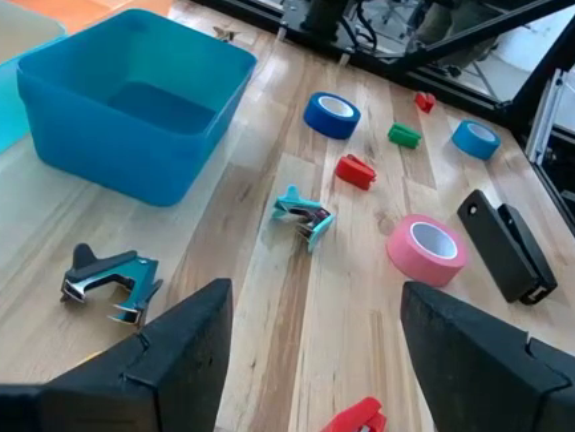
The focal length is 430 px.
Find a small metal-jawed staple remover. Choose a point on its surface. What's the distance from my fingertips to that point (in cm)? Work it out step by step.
Where the fingertips would meet: pixel (320, 307), depth ~ 11.0 cm
Small metal-jawed staple remover: pixel (112, 278), depth ~ 23.7 cm
Ahead = object depth - fingertip depth = 23.7 - 11.0 = 12.7 cm
Right of the fingertips ~ -10.3 cm
Down from the fingertips ~ 0.6 cm
Total distance = sqrt(ahead**2 + right**2 + down**2) = sqrt(12.7**2 + (-10.3)**2 + 0.6**2) = 16.4 cm
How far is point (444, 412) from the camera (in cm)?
8.6
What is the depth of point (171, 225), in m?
0.305
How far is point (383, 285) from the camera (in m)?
0.333
